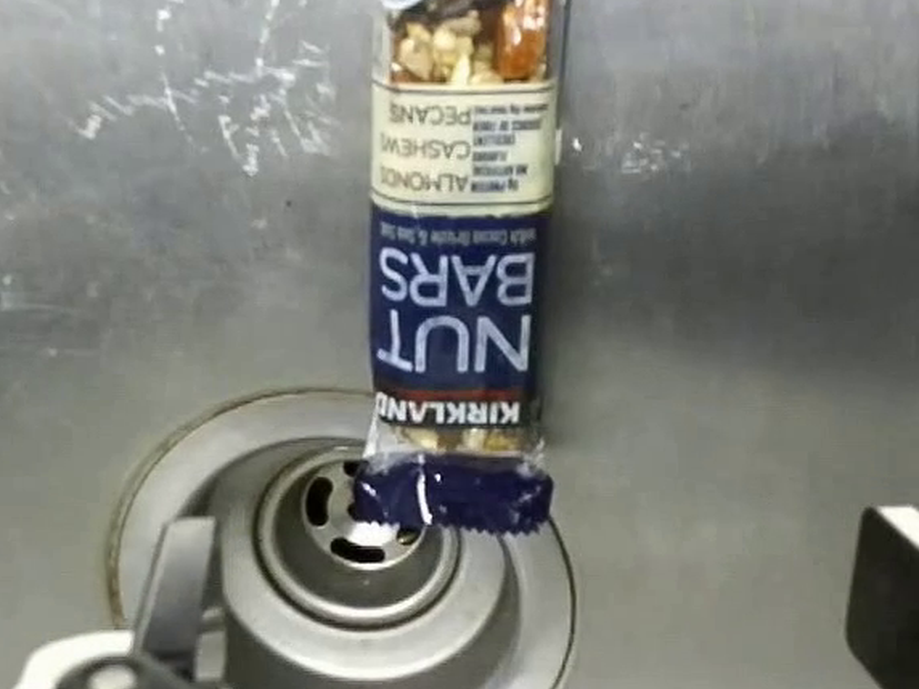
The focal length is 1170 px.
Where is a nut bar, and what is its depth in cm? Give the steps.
Location: (466, 264)
Edge pixels: (369, 191), (552, 198)
Apparent span = sqrt((552 - 369)^2 + (198 - 191)^2) = 183 px
Real span ≈ 3.4 cm
Depth = focal length * real span / apparent span = 1170 * 3.4 / 183 = 21.7 cm
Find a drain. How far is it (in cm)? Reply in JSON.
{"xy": [357, 603], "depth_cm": 31.5}
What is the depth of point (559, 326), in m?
0.245
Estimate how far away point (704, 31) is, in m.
0.216
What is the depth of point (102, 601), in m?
0.297
